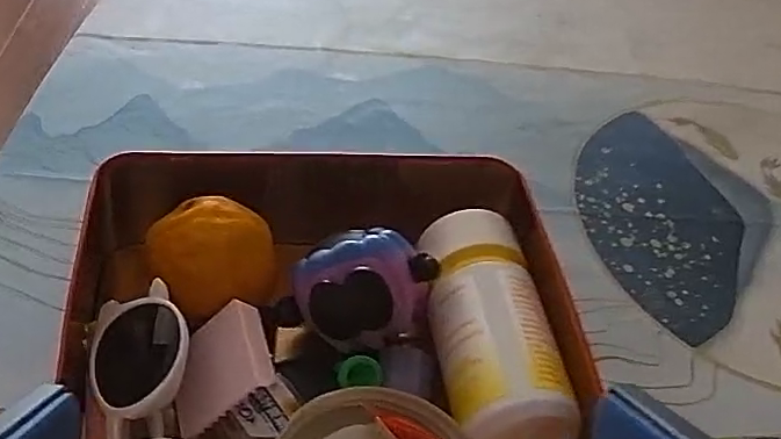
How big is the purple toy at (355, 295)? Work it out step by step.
True size: about 5.0 cm
Endpoints: (323, 339), (402, 235)
Size in pixels = sqrt((402 - 323)^2 + (339 - 235)^2) = 131 px
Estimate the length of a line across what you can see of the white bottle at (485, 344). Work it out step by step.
True size: about 4.4 cm
Endpoints: (439, 362), (548, 322)
Size in pixels = sqrt((548 - 439)^2 + (362 - 322)^2) = 116 px
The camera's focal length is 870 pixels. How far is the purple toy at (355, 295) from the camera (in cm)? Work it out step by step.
Distance from the camera = focal length * true size / size in pixels = 870 * 5.0 / 131 = 33.2 cm
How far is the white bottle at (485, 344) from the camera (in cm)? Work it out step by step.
Distance from the camera = focal length * true size / size in pixels = 870 * 4.4 / 116 = 33.0 cm
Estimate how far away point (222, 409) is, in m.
0.301
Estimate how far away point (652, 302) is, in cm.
40.5
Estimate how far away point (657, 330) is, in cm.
39.1
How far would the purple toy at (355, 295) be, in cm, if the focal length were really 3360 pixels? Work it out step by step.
Distance from the camera = focal length * true size / size in pixels = 3360 * 5.0 / 131 = 128.2 cm
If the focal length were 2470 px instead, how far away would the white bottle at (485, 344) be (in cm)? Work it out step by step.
Distance from the camera = focal length * true size / size in pixels = 2470 * 4.4 / 116 = 93.7 cm
